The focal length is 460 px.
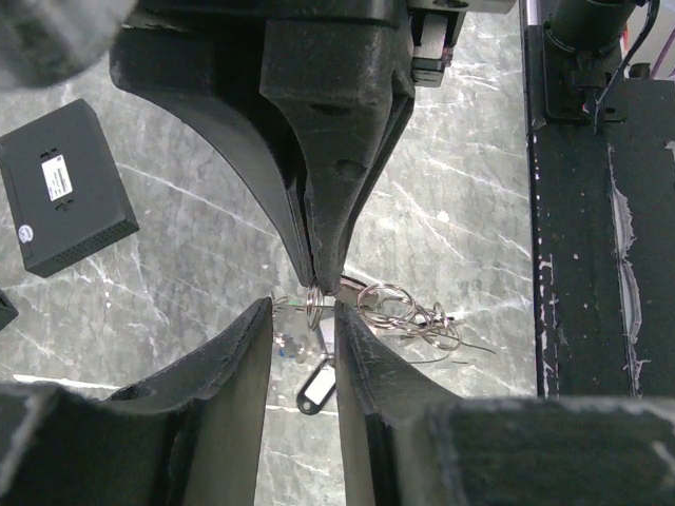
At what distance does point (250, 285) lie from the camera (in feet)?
1.288

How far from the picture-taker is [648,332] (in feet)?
1.143

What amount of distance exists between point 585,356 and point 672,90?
264 millimetres

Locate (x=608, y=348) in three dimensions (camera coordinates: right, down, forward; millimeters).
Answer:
(205, 72, 349)

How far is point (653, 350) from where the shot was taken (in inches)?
13.50

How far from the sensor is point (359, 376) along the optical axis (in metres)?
0.086

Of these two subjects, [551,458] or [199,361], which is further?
[199,361]

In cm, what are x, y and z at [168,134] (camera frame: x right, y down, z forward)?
(-17.3, -12.1, 45.8)

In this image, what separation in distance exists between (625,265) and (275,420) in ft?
0.993

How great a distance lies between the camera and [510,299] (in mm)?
370

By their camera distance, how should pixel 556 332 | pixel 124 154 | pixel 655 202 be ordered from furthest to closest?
pixel 124 154 > pixel 655 202 > pixel 556 332

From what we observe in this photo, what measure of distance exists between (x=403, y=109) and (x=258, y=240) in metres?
0.266

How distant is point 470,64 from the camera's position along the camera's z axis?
0.456 meters

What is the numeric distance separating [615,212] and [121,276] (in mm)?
431

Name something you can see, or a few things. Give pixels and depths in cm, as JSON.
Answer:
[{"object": "black-framed key tag", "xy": [316, 389], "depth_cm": 35.7}]

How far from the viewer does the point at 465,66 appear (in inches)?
17.92

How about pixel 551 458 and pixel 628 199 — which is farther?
pixel 628 199

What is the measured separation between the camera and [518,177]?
40.8cm
